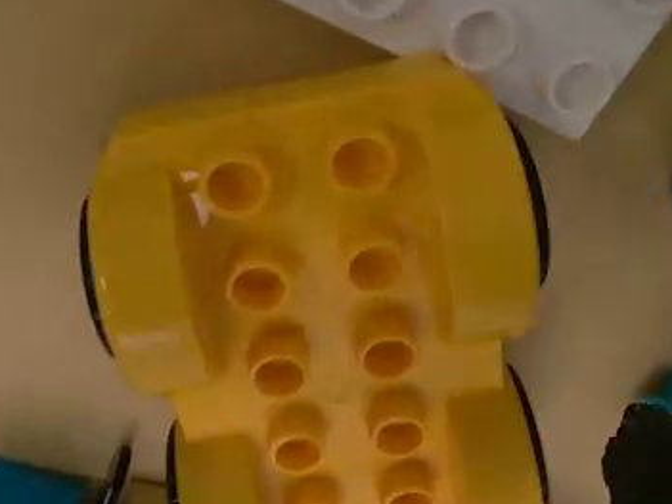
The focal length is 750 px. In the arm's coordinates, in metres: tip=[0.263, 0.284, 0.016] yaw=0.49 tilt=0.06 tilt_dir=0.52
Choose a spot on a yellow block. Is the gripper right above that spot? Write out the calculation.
Yellow block: pixel (314, 248)
Where the gripper would land: (262, 365)
Offset right in the image ≈ 0.008 m
Offset up in the image ≈ 0.019 m
Image right, in the arm's axes = (cos(yaw), sin(yaw)) = (cos(0.49), sin(0.49)) = (0.882, 0.471)
Image up, in the arm's axes = (-sin(yaw), cos(yaw)) = (-0.471, 0.882)
Move = offset right · image right + offset up · image up = 0.008 · (0.882, 0.471) + 0.019 · (-0.471, 0.882) = (-0.002, 0.021) m
New position = tip + move = (0.263, 0.284) + (-0.002, 0.021) = (0.261, 0.305) m
Distance to move = √((-0.002)² + 0.021²) = 0.021 m
Lined up (within 0.02 m)? 0.021 ≥ 0.02, so no
